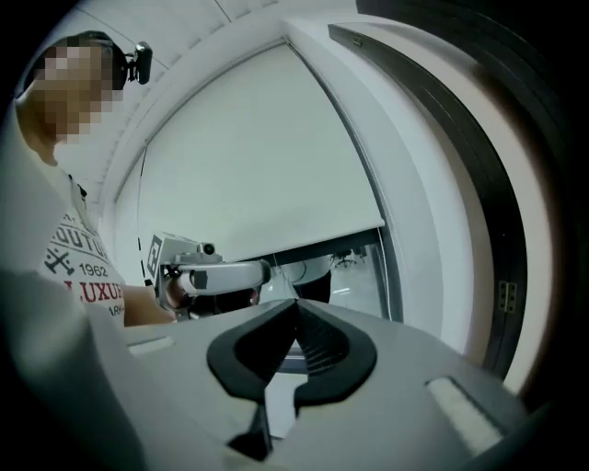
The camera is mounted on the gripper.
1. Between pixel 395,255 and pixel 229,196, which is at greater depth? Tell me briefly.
Farther: pixel 229,196
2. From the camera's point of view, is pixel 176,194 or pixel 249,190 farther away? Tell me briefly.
Probably pixel 176,194.
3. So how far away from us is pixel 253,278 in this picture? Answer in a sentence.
Pixel 253,278 sits about 13 cm away.
